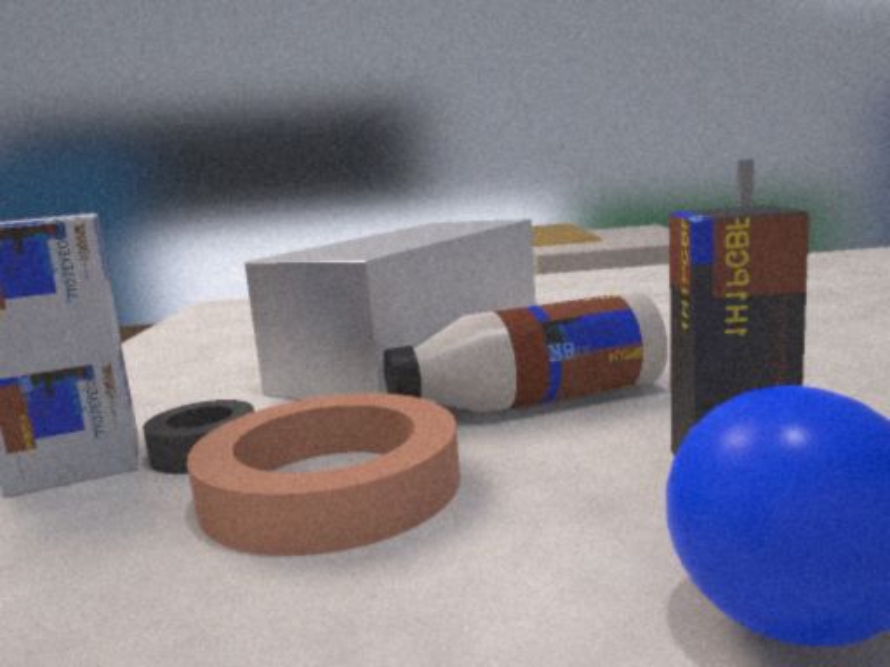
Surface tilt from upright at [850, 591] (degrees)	3
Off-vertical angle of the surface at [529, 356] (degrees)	15
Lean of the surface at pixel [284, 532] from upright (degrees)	0
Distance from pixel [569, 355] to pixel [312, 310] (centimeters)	15
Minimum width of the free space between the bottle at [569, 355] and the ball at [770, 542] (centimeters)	15
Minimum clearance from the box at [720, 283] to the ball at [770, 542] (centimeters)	5
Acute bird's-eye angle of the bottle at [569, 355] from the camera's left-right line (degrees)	17
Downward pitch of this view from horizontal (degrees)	13
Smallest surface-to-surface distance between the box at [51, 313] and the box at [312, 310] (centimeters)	8
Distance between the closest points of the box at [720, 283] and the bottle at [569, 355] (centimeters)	7
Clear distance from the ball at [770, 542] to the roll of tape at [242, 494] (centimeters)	9
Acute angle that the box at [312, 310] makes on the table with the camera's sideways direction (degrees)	60
